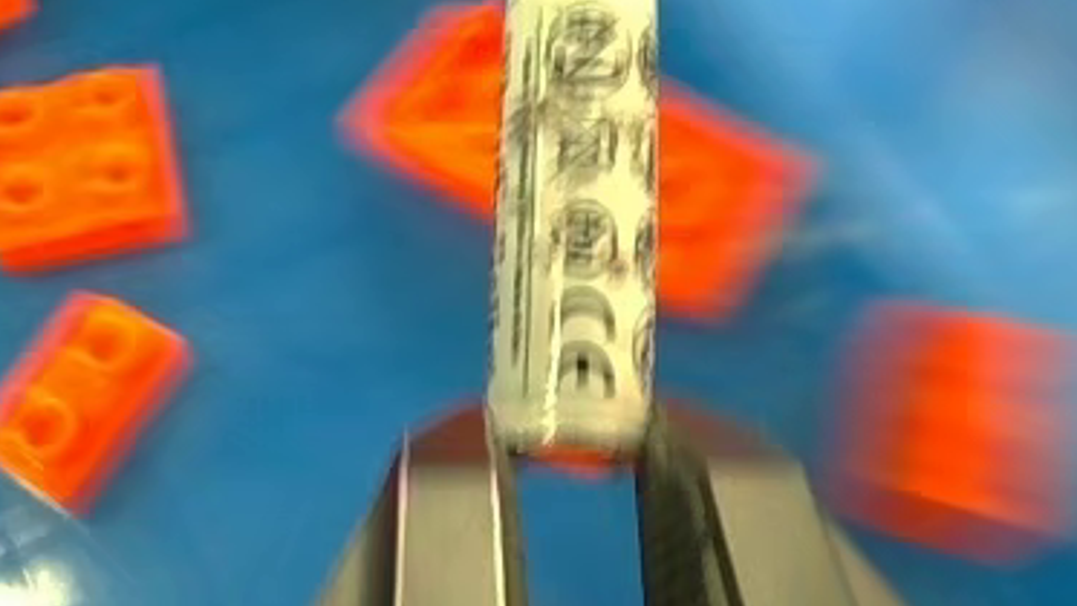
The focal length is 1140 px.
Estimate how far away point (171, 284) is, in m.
0.190
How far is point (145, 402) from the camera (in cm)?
18.1
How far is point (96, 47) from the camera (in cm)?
21.1
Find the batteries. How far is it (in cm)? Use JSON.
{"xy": [573, 183], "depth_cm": 10.5}
